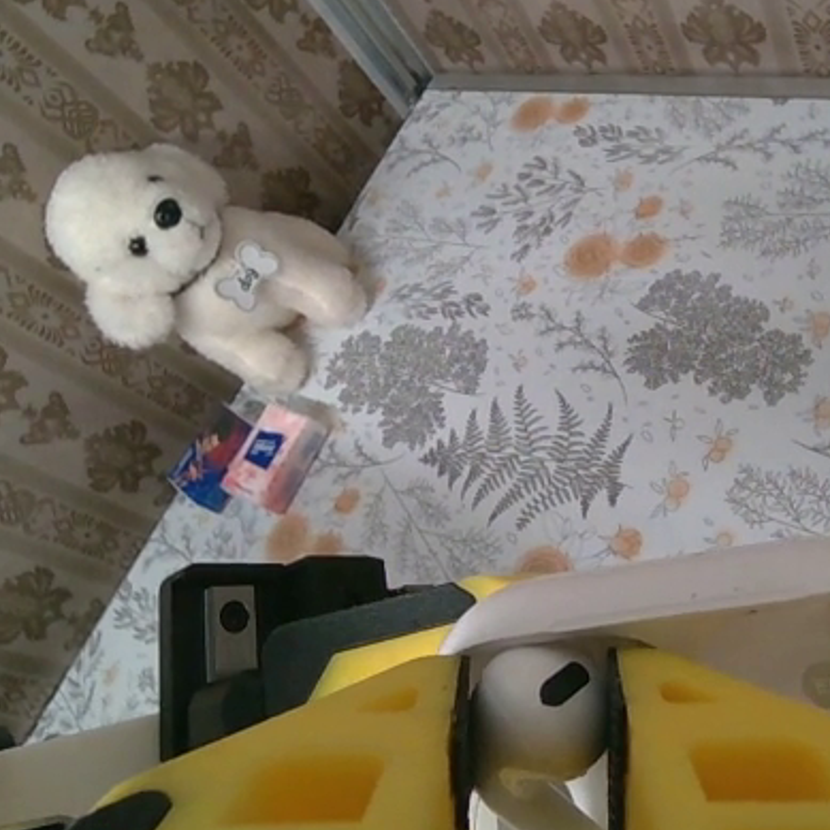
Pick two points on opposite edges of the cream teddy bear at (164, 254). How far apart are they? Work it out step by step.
Actual size ~ 19.6 cm
Edge pixels: (53, 191), (288, 325)
Size in the image = sqrt((288 - 53)**2 + (325 - 191)**2) = 271 px
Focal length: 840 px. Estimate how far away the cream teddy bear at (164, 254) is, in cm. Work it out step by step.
Depth = focal length * actual size / size in the image = 840 * 19.6 / 271 = 60.8 cm
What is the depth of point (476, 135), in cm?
74.4
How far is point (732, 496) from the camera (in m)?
0.476
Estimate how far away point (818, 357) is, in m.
0.492
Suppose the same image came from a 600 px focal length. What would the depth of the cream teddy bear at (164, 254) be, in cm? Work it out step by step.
Depth = focal length * actual size / size in the image = 600 * 19.6 / 271 = 43.4 cm
